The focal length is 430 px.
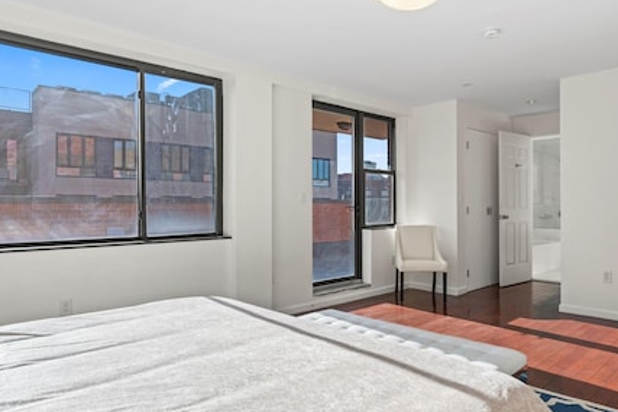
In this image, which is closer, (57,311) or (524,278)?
(57,311)

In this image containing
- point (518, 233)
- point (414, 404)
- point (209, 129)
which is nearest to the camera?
point (414, 404)

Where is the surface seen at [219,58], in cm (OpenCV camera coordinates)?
(-81, -135, 389)

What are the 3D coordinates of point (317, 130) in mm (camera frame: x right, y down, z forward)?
(116, -920, 5153)

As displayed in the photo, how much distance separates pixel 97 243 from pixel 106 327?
157 centimetres

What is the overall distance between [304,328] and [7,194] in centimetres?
248

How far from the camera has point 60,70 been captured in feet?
11.0

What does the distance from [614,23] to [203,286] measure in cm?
392

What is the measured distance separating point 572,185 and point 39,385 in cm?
482

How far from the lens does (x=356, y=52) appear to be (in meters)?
3.72

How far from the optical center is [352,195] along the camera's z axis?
5.47 meters

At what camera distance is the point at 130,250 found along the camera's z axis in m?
3.49

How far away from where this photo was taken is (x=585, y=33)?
321 cm

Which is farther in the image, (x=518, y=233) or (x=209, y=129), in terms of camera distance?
(x=518, y=233)

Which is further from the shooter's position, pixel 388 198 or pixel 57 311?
pixel 388 198

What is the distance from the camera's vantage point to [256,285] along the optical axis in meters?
4.20

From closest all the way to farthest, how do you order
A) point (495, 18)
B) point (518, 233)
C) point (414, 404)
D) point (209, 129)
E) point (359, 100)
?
point (414, 404) → point (495, 18) → point (209, 129) → point (359, 100) → point (518, 233)

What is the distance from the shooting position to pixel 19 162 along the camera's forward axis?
3168 millimetres

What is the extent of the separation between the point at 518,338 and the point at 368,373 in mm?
2712

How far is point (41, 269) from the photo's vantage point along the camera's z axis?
3.07m

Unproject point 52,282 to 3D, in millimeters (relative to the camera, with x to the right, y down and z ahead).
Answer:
(-1807, 540, 3108)

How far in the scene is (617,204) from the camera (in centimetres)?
411

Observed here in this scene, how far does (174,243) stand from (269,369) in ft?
8.10
